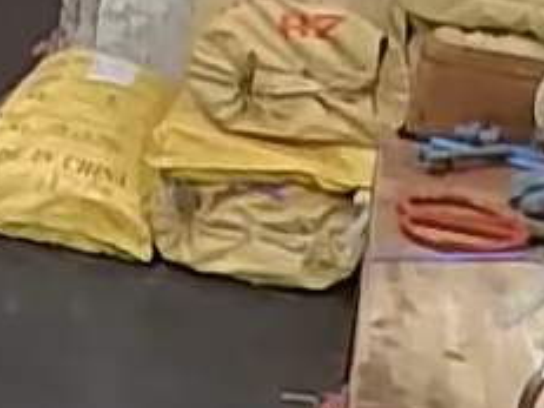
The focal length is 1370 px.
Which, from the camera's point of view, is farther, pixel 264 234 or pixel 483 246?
pixel 264 234

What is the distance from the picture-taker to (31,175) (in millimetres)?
2403

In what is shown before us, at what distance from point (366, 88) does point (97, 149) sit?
509 mm

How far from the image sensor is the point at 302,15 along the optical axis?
2.251 m

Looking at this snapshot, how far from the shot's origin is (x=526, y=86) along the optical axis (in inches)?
42.40

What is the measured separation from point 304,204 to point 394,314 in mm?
1493

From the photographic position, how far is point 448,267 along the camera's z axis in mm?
903

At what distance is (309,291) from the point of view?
2.356m

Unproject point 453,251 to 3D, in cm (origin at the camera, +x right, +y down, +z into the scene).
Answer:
(12.5, 3.2, 95.4)

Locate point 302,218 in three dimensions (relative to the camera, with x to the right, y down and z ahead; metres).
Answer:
(0.052, 0.023, 2.335)

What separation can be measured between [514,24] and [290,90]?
39.4cm

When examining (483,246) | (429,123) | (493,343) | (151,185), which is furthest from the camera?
(151,185)

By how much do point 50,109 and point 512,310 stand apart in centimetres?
176.9

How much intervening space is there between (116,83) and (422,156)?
5.110ft

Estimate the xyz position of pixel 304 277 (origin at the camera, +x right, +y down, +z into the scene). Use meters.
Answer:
(0.057, 0.125, 2.373)

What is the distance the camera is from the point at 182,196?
2.377m

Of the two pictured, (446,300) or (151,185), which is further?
(151,185)

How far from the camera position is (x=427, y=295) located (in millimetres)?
873

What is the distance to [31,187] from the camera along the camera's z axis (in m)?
2.387

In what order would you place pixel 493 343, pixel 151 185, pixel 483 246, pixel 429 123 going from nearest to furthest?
pixel 493 343 < pixel 483 246 < pixel 429 123 < pixel 151 185

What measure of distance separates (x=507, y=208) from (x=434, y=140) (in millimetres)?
125

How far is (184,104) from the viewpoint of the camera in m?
2.342

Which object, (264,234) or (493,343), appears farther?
(264,234)
